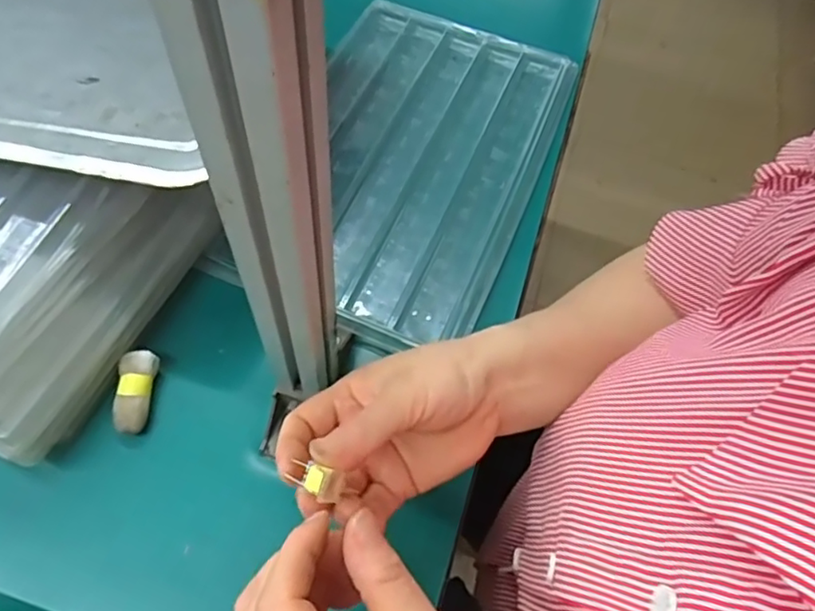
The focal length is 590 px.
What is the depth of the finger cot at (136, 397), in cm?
38.2
